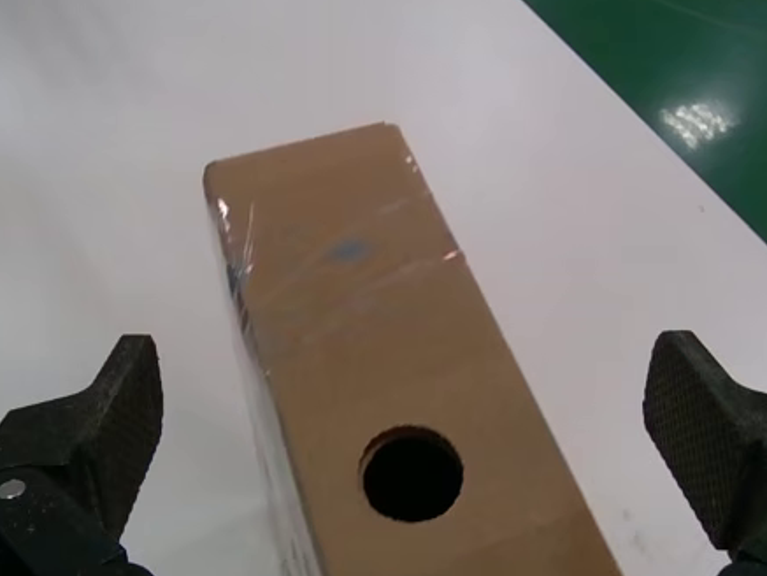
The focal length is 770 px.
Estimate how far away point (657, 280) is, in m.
0.445
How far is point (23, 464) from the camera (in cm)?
10.5
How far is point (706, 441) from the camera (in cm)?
12.7
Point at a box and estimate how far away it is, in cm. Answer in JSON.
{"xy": [385, 294], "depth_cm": 16.6}
